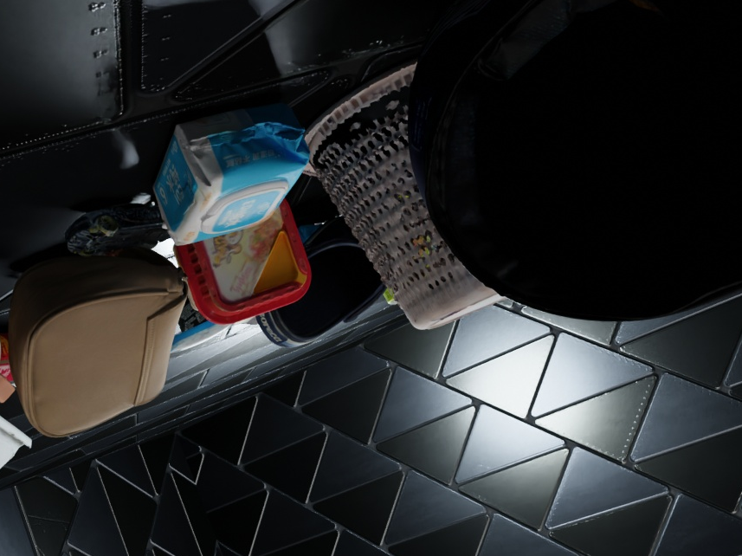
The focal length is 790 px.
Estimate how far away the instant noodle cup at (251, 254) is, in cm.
77.5
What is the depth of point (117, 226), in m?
0.649
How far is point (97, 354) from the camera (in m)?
0.675
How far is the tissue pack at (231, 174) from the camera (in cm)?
60.9
